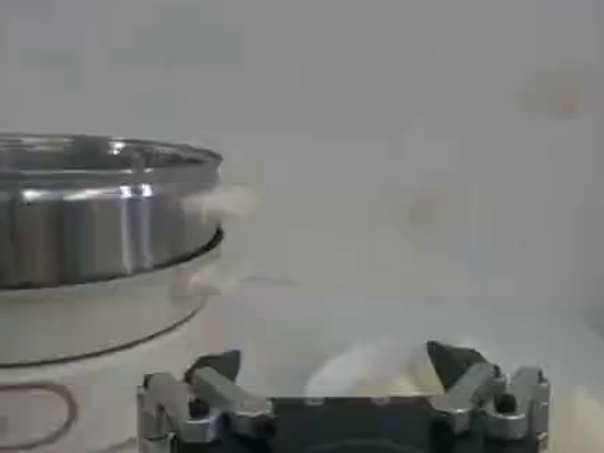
Give an estimate of the distance between the spot at (117,135) and the steel wall at (30,213). (in centimetres) Roughly is fine. Format: JSON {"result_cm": 52}
How far from the camera would you say the steel wall at (30,213) is (centimetres)? Roughly is fine. Format: JSON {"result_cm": 28}
In this photo, does the spot at (169,10) lie less than 99 cm from the point the shot was taken from? Format: JSON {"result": true}
Need depth of the spot at (393,44) from the camera. (in centimetres) Roughly is fine. Format: JSON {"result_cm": 65}
how far away is the spot at (489,287) from the camera in this shot
(in centimetres) Roughly is fine. Format: JSON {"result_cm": 71}
